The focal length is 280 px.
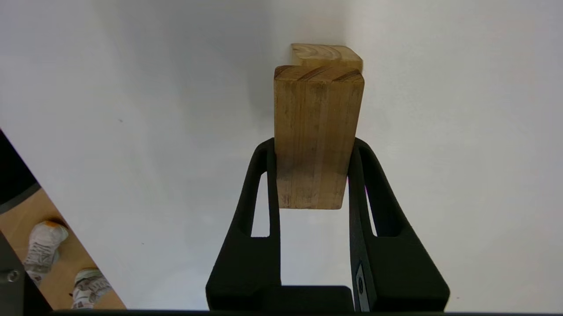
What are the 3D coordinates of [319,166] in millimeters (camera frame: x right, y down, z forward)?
(16, 3, 126)

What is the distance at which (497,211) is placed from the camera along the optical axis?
0.261m

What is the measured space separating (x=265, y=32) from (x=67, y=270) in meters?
1.449

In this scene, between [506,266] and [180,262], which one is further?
[506,266]

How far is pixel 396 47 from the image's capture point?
0.179m

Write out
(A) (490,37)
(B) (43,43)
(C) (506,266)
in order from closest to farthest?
(B) (43,43)
(A) (490,37)
(C) (506,266)

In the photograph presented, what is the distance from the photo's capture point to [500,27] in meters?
0.178

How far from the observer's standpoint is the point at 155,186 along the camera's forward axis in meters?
0.210

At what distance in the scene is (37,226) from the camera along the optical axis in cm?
100.2

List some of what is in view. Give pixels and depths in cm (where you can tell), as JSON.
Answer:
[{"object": "arched block", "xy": [327, 54]}, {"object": "rectangular block", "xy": [318, 140], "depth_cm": 11.9}]

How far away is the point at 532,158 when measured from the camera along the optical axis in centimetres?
23.4

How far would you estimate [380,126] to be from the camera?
0.205 metres

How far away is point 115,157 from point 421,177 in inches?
9.18

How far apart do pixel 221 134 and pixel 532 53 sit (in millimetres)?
216

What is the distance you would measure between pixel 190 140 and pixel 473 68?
0.652ft

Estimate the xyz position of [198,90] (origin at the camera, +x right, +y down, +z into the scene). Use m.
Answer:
(-0.053, -0.044, 0.179)

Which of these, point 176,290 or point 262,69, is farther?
point 176,290

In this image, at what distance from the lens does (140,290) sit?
265mm
